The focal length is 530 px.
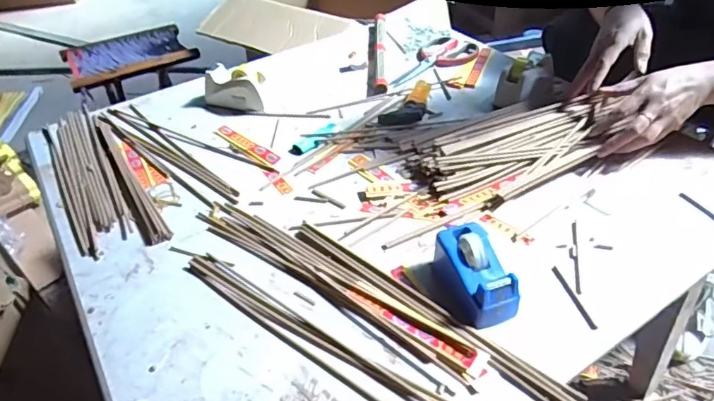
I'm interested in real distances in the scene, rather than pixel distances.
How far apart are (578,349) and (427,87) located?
50.1cm

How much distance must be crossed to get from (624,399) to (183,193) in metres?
0.808

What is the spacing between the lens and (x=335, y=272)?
1.911 feet

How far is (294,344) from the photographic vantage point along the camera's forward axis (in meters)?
0.518

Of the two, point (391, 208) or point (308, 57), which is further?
point (308, 57)

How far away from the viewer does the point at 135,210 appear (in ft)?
2.231

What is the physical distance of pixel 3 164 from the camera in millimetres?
1292

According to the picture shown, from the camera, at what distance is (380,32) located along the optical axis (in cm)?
105.5

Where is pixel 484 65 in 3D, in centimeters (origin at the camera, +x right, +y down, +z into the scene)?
(22.7, -24.1, 94.3)

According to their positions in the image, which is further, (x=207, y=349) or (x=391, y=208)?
(x=391, y=208)

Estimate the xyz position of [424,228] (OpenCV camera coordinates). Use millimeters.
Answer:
(80, 33, 632)

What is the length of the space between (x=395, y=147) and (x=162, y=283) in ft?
1.172

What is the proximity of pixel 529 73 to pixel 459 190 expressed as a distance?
0.260 m

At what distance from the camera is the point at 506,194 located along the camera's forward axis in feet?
2.189

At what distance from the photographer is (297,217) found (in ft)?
2.159

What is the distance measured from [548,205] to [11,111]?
71.57 inches

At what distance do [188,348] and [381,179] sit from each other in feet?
1.047

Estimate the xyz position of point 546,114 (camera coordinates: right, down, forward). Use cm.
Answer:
(26.5, -12.0, 74.0)

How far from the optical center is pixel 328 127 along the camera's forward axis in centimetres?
81.2

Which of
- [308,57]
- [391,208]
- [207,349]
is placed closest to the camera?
[207,349]

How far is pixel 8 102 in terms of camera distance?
5.982 ft

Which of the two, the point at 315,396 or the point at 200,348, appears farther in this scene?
the point at 200,348

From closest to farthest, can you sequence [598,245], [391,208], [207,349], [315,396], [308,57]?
[315,396], [207,349], [598,245], [391,208], [308,57]
